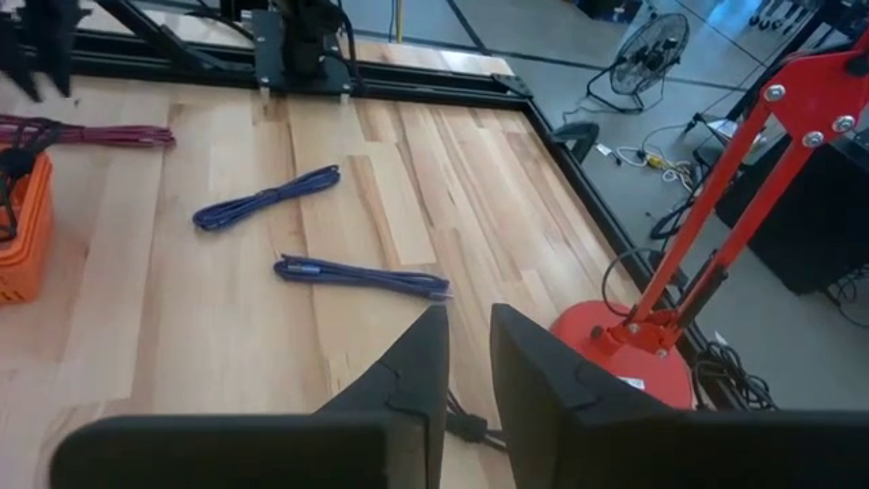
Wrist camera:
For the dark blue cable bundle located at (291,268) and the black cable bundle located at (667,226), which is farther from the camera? the black cable bundle
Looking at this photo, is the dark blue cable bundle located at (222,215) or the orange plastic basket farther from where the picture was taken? the dark blue cable bundle
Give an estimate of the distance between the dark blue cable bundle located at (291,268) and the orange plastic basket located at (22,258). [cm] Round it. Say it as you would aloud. nineteen centimetres
